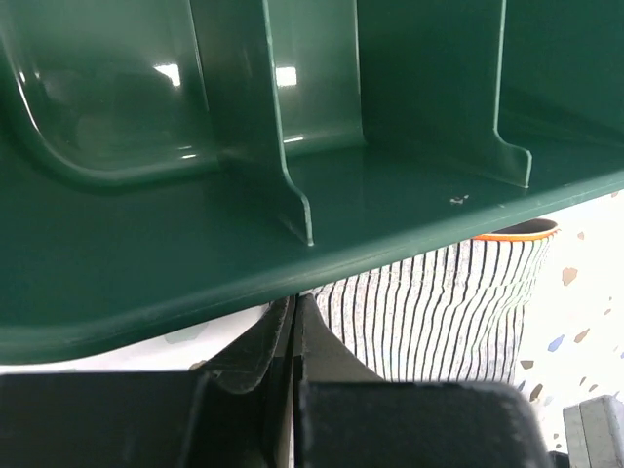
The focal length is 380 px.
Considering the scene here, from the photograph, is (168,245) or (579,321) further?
(579,321)

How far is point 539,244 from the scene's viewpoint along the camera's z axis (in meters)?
0.188

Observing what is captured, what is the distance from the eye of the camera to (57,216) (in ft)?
0.286

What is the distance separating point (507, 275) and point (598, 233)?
119 millimetres

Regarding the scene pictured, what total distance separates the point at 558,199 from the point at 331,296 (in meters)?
0.102

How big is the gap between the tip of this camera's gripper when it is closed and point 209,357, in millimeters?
47

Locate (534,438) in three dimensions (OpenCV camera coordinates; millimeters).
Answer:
(18, 17, 31)

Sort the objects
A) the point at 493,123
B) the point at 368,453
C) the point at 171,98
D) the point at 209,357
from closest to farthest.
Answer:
the point at 368,453 → the point at 493,123 → the point at 171,98 → the point at 209,357

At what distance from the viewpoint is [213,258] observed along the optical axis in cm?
7.0

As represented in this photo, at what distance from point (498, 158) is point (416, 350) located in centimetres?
13.1

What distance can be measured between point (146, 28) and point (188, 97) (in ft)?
0.073

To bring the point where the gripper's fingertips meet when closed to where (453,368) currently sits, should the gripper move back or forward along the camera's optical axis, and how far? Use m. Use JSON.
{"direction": "forward", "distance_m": 0.069}

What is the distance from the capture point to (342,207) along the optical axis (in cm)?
8.9

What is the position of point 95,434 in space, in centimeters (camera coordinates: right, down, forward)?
(-1.8, 1.6, 3.0)

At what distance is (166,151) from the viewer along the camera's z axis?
0.127 meters

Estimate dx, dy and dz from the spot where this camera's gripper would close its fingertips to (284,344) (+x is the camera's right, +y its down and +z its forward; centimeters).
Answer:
(0.0, 0.1, -5.7)

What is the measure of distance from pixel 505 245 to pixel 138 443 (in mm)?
186

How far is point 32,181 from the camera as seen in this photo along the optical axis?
0.104 meters

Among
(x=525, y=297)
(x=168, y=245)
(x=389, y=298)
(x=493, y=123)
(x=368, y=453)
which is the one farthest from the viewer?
(x=525, y=297)

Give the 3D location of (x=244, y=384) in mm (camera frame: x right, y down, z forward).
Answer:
(-12, 24, 63)

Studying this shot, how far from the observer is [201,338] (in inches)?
6.07

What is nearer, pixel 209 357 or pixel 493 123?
pixel 493 123

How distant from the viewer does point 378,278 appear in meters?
0.175

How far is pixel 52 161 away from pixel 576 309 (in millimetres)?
327

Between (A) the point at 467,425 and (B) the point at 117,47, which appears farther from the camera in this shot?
(B) the point at 117,47

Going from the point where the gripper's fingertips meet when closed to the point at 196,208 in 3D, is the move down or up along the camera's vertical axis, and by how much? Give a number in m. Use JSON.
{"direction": "up", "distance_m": 0.032}

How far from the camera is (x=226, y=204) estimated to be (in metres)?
0.095
